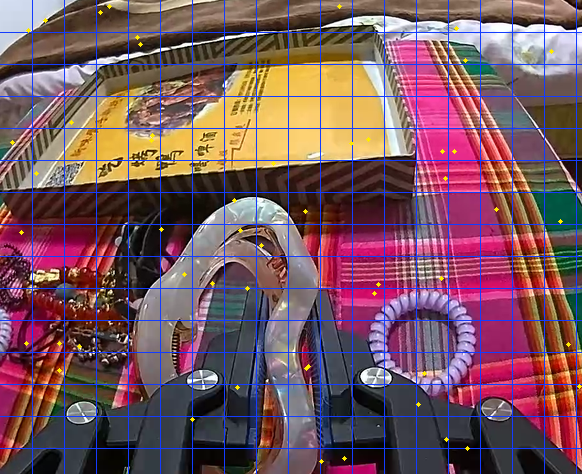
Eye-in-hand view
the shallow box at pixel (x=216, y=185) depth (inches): 9
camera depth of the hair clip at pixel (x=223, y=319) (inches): 8
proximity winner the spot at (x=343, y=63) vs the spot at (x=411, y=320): spot at (x=411, y=320)
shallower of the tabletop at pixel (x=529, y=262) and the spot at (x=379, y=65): tabletop at pixel (x=529, y=262)
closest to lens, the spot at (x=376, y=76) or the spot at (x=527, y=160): spot at (x=527, y=160)
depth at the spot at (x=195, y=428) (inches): 3
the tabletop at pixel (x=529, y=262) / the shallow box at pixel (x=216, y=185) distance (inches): 7
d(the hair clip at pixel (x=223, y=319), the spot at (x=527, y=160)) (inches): 9
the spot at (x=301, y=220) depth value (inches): 9
